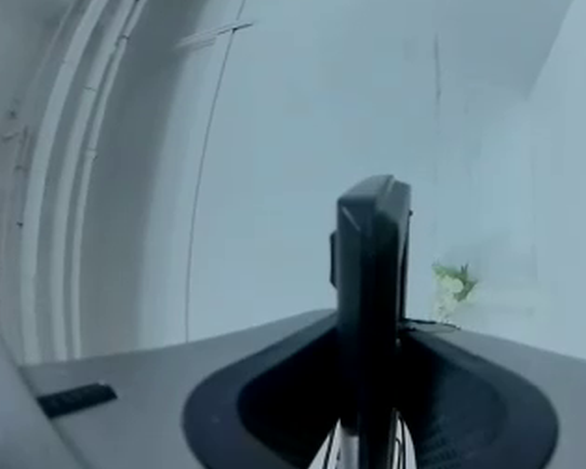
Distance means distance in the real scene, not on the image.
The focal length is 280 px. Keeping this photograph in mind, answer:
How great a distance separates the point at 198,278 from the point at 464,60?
4.900ft

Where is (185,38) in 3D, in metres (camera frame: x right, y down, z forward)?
(-0.824, -1.286, 1.671)

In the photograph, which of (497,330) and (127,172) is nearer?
(497,330)

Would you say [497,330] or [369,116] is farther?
[369,116]

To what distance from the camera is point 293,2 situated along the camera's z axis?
1171 mm

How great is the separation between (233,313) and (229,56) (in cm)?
130.6

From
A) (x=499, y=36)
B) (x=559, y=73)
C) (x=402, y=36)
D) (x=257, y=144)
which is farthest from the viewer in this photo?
(x=257, y=144)

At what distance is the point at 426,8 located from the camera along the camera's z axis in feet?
2.604

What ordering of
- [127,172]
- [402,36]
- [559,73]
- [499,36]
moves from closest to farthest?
[559,73], [499,36], [402,36], [127,172]

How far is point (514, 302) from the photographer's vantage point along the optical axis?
2.254 ft

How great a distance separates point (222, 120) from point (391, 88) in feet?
2.850

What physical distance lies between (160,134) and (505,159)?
1837 millimetres

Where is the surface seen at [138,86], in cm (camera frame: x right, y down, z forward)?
(-104.5, -88.2, 163.5)

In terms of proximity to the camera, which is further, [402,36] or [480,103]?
[402,36]

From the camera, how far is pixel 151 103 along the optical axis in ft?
5.699

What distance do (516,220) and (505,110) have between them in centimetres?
37.0

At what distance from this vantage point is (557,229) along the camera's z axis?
47.9 centimetres

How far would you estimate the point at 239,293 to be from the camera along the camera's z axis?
4.171 feet

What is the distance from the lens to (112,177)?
65.68 inches

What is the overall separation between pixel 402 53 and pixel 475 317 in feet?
3.243

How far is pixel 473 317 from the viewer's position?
76.2 cm

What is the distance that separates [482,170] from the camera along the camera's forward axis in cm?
72.6

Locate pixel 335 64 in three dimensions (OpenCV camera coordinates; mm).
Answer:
(149, -701, 1021)
